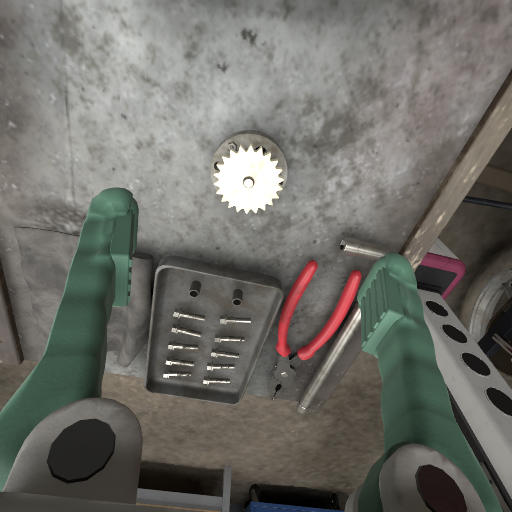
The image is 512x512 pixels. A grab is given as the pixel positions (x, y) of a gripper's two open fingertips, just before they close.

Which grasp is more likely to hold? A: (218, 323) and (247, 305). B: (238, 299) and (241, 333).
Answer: A

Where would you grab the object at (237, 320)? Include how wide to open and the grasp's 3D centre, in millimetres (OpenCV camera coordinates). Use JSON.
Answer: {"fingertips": [[233, 325], [237, 304]], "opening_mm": 29, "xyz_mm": [-21, 60, 313]}

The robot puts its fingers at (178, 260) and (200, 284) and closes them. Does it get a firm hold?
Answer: No

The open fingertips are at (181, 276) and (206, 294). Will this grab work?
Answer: Yes

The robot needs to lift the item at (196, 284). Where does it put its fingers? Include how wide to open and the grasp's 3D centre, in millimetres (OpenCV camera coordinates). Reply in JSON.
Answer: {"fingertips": [[183, 273], [203, 296]], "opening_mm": 32, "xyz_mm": [-59, 28, 290]}

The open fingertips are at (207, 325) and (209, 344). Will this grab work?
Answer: No

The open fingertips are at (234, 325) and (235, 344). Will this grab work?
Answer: Yes

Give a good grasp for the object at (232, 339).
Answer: [[228, 343], [234, 325]]

